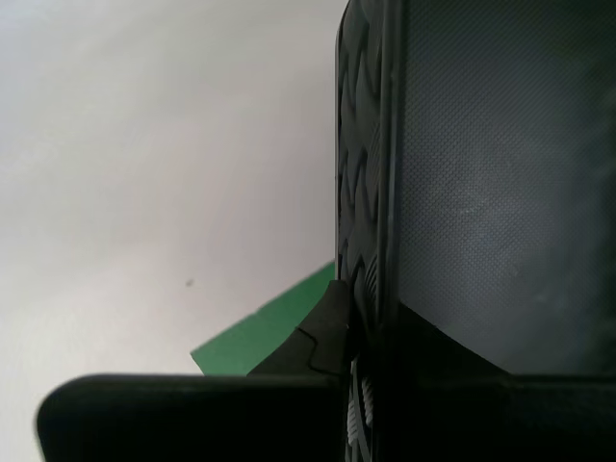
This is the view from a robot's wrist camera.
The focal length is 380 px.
[INFO] camera range to point (139, 248): 17.8 cm
[INFO] point (285, 304) distance from viewpoint: 18.5 cm
[INFO] which nearer point (269, 304) vs point (428, 44): point (428, 44)
[INFO] point (501, 208) range from camera: 13.8 cm
[INFO] direct distance point (12, 178)–point (269, 304): 13.1 cm
[INFO] point (124, 236) camera distance: 17.7 cm
